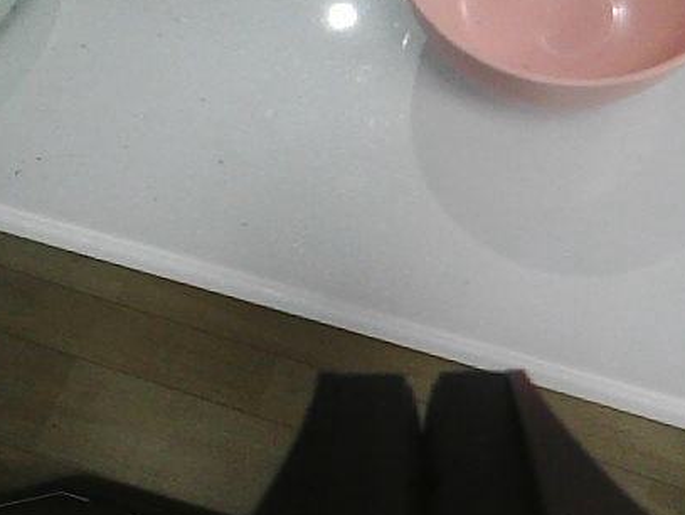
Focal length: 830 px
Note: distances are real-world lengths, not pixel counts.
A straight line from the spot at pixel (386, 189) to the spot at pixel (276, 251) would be 50mm long.
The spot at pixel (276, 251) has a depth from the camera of 328mm.
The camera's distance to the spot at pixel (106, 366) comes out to 1132mm.
